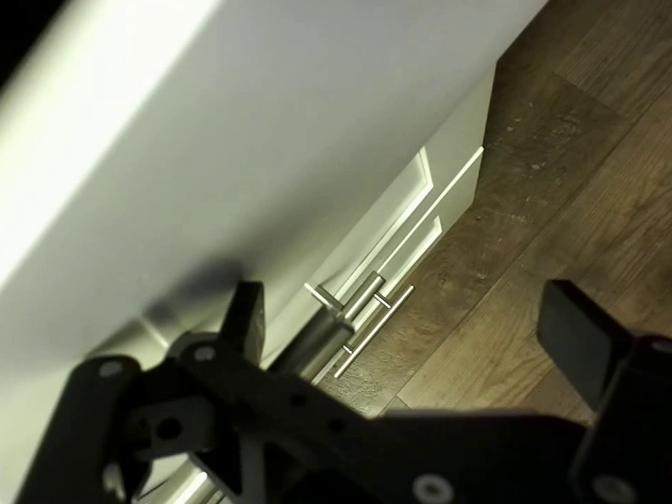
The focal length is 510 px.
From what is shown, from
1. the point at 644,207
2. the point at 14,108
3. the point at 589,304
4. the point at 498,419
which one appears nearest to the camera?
the point at 14,108

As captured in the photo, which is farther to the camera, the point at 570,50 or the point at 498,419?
the point at 570,50

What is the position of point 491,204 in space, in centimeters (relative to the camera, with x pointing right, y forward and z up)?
(27.2, 91.6, 8.4)

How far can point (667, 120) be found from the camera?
86.4 centimetres

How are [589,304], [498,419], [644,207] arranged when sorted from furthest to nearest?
[644,207]
[589,304]
[498,419]

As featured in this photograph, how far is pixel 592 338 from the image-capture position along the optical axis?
0.445ft

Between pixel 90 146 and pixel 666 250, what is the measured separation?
3.118 ft

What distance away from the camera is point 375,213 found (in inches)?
15.01

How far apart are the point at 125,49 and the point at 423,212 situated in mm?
452

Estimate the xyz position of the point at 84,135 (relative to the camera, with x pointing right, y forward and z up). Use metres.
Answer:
(-0.039, 0.078, 0.018)

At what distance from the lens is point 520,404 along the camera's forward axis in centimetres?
86.9

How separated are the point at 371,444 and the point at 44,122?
71mm

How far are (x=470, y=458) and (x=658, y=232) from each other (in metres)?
0.91

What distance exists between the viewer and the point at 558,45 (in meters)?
0.92

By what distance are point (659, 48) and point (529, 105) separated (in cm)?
21.3

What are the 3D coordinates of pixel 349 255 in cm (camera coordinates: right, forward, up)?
(1.0, 39.8, -0.3)

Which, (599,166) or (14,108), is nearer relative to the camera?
(14,108)

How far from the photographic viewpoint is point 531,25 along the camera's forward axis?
932mm

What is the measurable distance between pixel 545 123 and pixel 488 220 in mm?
193

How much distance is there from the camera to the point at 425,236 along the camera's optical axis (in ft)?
2.35

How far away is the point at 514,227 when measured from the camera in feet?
2.96

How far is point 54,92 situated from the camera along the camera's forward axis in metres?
0.08
